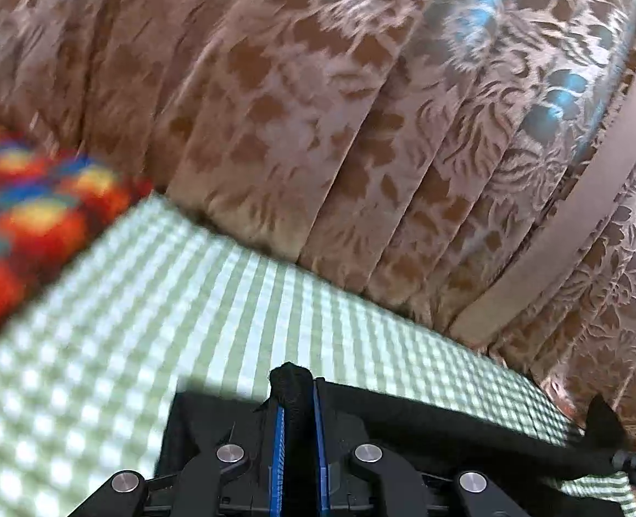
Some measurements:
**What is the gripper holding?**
A black cloth

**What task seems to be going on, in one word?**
Folding

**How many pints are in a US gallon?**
8 pints

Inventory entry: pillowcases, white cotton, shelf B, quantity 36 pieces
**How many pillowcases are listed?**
36 pieces

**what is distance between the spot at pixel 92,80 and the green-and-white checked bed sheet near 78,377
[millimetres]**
418 mm.

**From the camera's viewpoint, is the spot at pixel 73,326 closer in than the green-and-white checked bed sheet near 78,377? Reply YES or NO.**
NO.

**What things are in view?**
A brown patterned curtain, a green-and-white checked cloth, a bright multicoloured fabric, a black cloth and a gripper are in view.

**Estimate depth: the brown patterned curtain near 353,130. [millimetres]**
397 mm.

